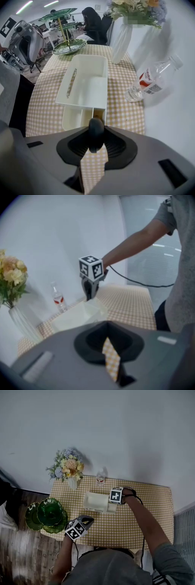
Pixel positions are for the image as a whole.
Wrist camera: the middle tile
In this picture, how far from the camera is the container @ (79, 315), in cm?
30.1cm

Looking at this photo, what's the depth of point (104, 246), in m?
0.671m

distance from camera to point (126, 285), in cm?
74.8cm

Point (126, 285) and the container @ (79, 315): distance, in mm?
717mm

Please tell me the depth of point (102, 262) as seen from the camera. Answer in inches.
8.1in

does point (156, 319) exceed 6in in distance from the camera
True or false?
true

